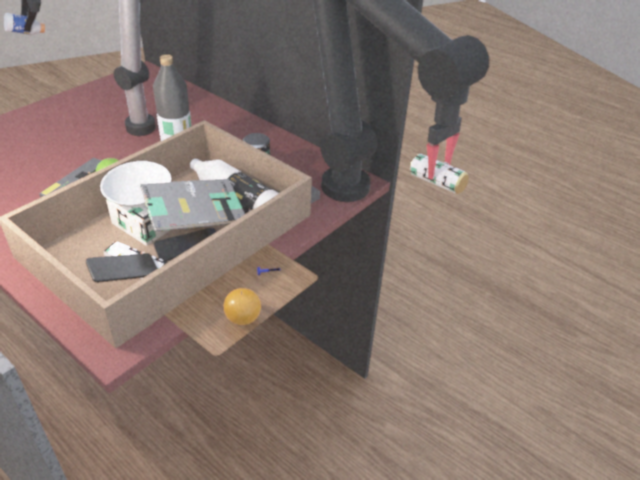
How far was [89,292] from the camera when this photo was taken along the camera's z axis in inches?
47.22

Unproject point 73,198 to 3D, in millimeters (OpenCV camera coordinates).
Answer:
(-595, -100, 1475)

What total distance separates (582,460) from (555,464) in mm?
100

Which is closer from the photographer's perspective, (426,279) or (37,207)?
(37,207)

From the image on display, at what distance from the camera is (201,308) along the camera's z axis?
52.70 inches

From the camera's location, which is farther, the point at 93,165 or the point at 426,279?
the point at 426,279

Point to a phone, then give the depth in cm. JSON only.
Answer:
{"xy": [120, 267], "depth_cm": 130.7}

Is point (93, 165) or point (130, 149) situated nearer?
point (93, 165)

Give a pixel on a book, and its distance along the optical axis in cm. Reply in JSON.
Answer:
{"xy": [191, 203], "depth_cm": 143.0}

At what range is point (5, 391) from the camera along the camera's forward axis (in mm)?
1027

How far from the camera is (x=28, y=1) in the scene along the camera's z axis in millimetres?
1828

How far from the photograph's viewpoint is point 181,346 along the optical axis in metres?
2.398

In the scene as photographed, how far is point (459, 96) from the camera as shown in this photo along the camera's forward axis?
127.7 cm

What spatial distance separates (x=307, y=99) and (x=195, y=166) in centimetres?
39.0

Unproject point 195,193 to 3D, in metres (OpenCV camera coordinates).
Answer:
(-0.297, -0.111, 1.458)

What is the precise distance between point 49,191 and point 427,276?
5.555 ft

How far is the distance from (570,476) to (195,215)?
5.079 ft

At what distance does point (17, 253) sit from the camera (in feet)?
4.581

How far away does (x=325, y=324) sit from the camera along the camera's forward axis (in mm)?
2311
